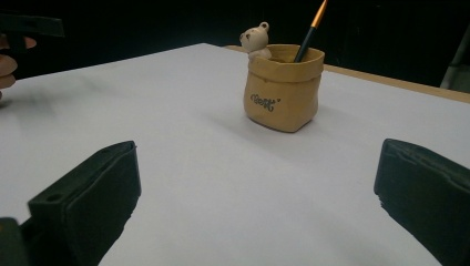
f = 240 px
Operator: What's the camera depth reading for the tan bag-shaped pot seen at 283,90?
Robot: Looks like 23.7 cm.
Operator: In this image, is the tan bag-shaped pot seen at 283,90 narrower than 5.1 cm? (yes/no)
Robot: No
